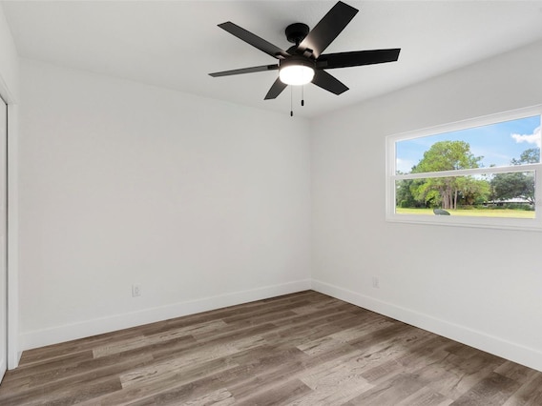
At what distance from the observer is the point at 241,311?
3524mm

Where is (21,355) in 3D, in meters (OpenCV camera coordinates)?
(-2.09, 1.28, 2.40)

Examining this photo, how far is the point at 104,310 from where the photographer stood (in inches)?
113

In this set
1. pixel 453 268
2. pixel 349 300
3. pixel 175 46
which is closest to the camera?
pixel 175 46

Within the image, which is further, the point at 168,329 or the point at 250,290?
the point at 250,290

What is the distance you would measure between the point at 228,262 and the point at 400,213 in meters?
2.11

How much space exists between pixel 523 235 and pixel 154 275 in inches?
134

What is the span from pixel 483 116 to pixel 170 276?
3.44 meters

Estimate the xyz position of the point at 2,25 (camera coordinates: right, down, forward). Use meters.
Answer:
(-1.76, -1.17, 1.87)

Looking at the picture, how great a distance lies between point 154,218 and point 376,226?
2555mm

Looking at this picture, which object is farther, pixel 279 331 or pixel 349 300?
pixel 349 300

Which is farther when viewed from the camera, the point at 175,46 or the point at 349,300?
the point at 349,300

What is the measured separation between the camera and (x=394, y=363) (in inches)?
96.5

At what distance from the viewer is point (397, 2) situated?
6.32ft

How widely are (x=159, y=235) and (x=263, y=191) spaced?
1.49 meters

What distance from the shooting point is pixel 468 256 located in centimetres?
282

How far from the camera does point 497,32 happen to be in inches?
89.6

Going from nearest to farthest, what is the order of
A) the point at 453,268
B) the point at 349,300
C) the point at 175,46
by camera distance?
the point at 175,46, the point at 453,268, the point at 349,300

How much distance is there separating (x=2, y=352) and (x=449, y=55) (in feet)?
13.8

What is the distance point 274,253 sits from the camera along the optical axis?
411 centimetres

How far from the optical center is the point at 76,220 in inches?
108

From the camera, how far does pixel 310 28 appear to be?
215 centimetres

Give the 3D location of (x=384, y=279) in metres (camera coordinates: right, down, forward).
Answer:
(1.30, 0.89, 3.51)
